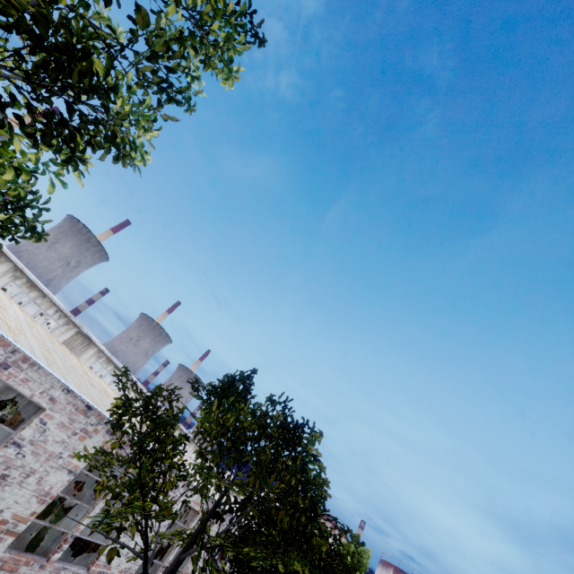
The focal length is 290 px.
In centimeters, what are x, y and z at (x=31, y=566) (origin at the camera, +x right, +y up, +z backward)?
(-779, -853, -877)

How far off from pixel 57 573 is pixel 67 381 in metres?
6.66

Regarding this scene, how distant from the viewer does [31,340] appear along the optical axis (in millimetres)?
9023

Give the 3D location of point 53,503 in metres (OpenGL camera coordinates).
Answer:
(-8.20, -7.60, -10.07)

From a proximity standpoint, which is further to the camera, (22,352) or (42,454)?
(42,454)

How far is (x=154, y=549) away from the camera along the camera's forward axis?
274 inches

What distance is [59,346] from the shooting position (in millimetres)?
12336

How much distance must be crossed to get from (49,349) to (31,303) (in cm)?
3355

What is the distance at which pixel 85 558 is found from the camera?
13.3 m

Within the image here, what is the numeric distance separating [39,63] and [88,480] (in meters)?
28.2

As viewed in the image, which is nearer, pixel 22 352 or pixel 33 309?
pixel 22 352

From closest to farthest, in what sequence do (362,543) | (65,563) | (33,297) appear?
1. (65,563)
2. (33,297)
3. (362,543)

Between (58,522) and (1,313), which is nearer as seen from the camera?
(1,313)

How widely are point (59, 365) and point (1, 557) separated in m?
5.23

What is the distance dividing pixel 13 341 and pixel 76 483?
701 inches

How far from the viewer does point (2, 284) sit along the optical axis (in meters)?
23.4

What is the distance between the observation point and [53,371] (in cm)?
823

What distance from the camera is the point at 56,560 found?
372 inches

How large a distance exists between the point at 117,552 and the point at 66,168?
757cm

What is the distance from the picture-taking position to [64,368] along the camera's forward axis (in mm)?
9781

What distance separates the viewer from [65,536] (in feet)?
31.3

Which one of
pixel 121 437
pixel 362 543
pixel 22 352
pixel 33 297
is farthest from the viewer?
pixel 362 543

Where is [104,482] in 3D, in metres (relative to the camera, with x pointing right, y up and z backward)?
(-4.28, -4.57, -6.72)
